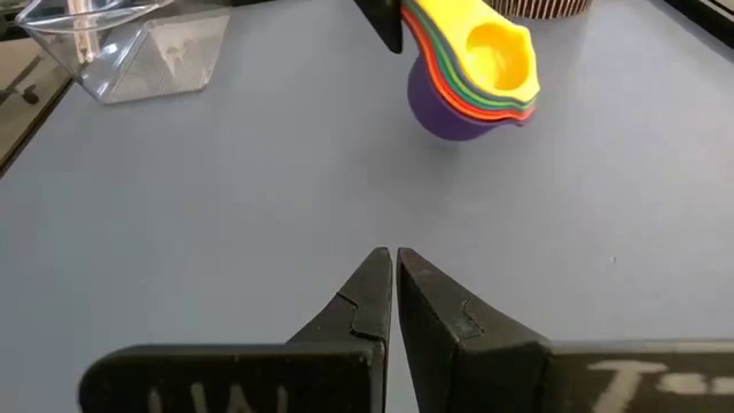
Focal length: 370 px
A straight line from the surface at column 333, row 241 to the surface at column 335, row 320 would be 0.19 m long.
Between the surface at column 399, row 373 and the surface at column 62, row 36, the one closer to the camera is the surface at column 399, row 373.
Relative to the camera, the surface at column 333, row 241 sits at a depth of 0.26 m.
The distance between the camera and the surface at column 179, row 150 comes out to 0.35 m.
